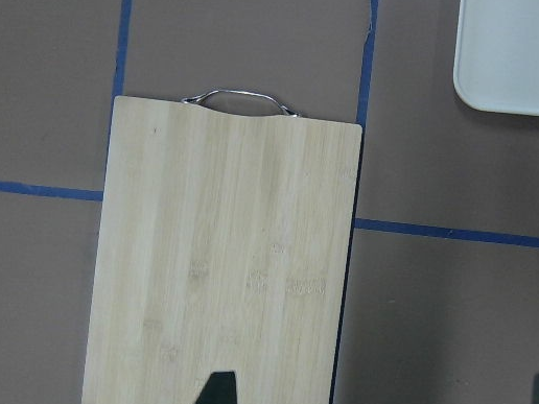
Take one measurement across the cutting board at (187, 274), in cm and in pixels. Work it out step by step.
True size ~ 24.1 cm
Endpoints: (97, 264), (340, 293)
Apparent size = sqrt((340 - 97)**2 + (293 - 264)**2) = 245 px
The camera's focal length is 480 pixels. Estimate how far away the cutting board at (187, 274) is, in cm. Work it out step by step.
Depth = focal length * true size / apparent size = 480 * 24.1 / 245 = 47.2 cm
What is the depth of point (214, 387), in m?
0.136
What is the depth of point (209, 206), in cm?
47.0
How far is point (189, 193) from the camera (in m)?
0.471
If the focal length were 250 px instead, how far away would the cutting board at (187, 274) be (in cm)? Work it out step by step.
Depth = focal length * true size / apparent size = 250 * 24.1 / 245 = 24.6 cm
